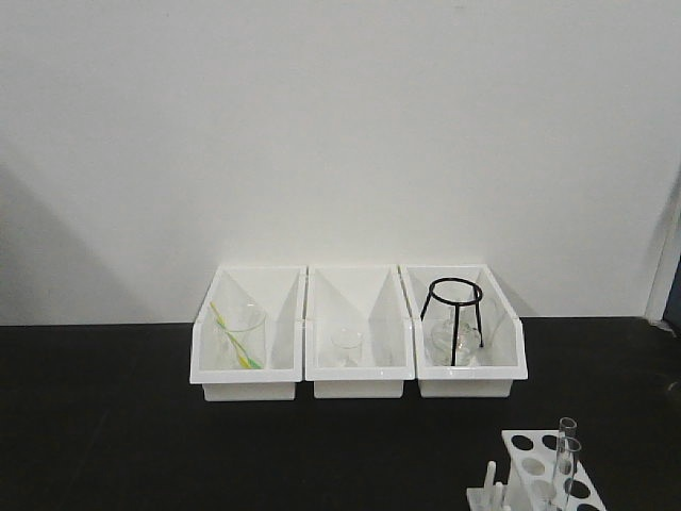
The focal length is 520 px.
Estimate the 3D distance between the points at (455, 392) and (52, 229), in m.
0.703
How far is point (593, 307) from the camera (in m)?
0.966
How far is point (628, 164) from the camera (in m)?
0.857
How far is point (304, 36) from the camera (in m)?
0.765
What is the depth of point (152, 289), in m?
0.927
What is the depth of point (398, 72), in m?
0.789
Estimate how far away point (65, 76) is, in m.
0.775
